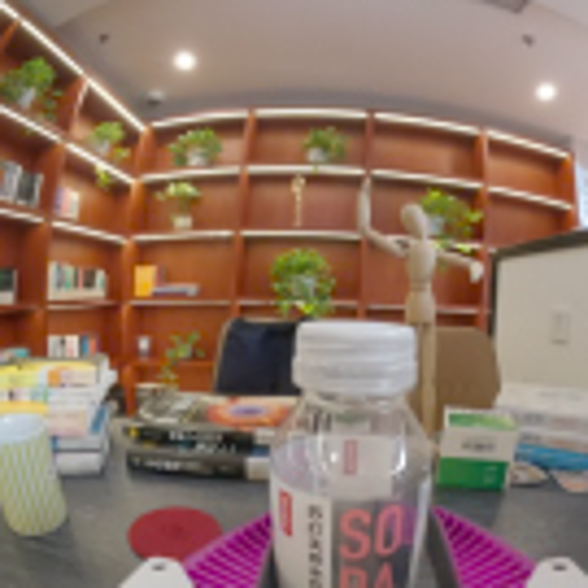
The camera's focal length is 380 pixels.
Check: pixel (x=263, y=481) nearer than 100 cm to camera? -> Yes
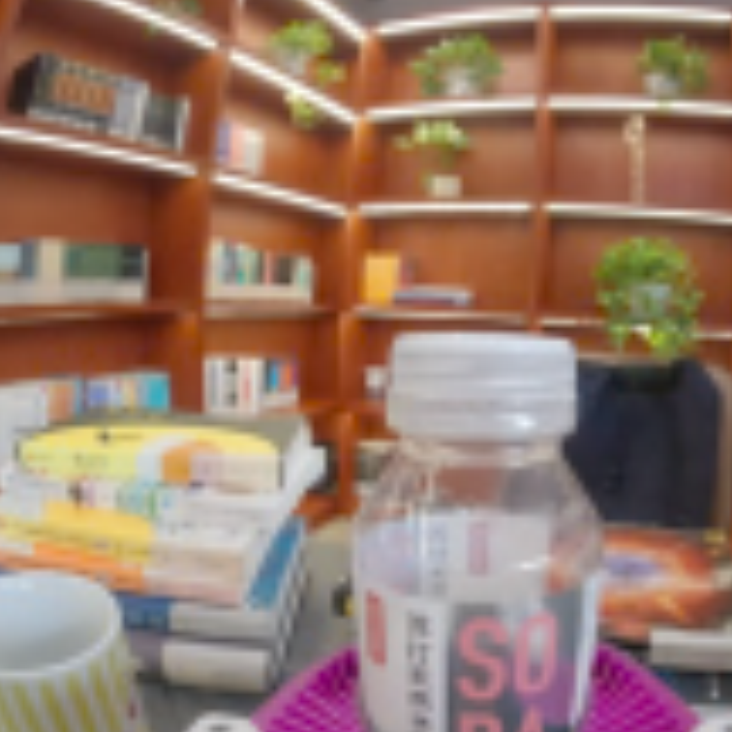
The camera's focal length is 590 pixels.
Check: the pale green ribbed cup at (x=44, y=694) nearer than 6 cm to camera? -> No
